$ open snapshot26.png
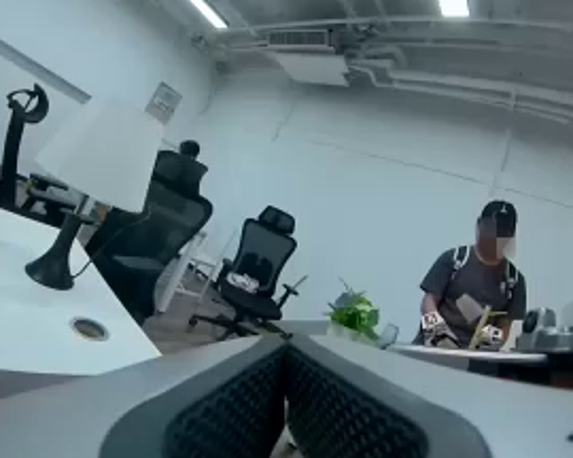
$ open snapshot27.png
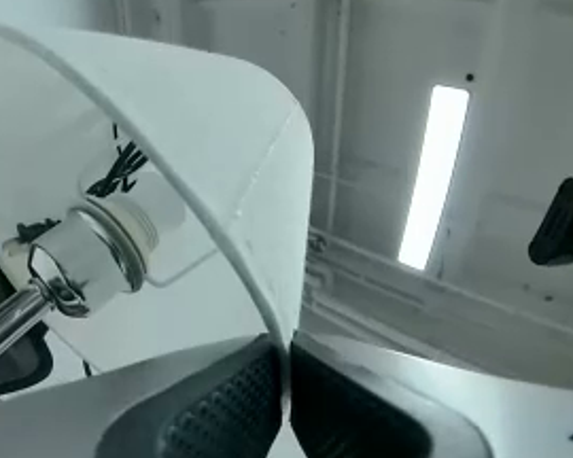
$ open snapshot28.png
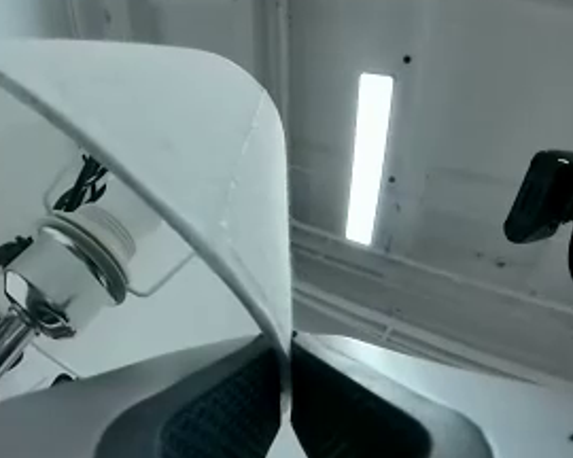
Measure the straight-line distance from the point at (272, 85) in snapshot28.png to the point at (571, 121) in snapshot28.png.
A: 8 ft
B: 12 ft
A: 8 ft
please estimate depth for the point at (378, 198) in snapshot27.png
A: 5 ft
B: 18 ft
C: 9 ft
C: 9 ft
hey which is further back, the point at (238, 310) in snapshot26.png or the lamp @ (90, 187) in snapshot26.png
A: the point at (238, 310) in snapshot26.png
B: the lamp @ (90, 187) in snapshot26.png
A: the point at (238, 310) in snapshot26.png
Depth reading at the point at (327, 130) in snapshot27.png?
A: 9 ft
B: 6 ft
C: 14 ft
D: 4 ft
A: 9 ft
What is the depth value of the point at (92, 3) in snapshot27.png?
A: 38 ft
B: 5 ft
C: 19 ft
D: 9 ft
D: 9 ft
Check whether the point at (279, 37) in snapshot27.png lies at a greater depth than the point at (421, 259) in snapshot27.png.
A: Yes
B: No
A: Yes
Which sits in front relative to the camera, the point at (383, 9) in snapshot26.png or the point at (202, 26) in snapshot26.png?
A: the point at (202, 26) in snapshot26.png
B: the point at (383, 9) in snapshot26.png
B: the point at (383, 9) in snapshot26.png
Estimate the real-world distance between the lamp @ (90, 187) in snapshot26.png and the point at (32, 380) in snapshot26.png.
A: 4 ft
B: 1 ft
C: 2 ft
B: 1 ft
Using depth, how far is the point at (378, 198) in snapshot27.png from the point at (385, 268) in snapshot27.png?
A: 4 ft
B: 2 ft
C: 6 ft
B: 2 ft
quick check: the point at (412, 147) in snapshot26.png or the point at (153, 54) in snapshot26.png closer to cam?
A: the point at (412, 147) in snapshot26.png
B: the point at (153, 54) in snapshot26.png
A: the point at (412, 147) in snapshot26.png
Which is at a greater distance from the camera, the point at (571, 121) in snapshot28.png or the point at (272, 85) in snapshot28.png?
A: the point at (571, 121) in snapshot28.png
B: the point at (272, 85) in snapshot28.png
B: the point at (272, 85) in snapshot28.png
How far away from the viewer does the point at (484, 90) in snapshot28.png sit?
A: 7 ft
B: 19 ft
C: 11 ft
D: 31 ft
A: 7 ft
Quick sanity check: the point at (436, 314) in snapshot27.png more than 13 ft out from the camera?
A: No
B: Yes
A: No
